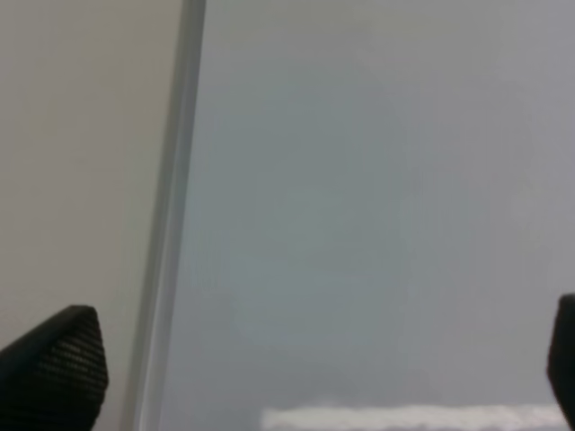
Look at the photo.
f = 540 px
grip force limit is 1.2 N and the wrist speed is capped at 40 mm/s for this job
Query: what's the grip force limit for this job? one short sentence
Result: the grip force limit is 1.2 N.
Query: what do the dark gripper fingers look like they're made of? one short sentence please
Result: they look like they're made of black rubber or plastic.
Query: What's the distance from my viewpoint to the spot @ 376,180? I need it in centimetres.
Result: 41.3
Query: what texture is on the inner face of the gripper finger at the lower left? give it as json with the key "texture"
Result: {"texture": "ribbed"}
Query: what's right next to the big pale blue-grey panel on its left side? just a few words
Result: a narrow grey edge strip
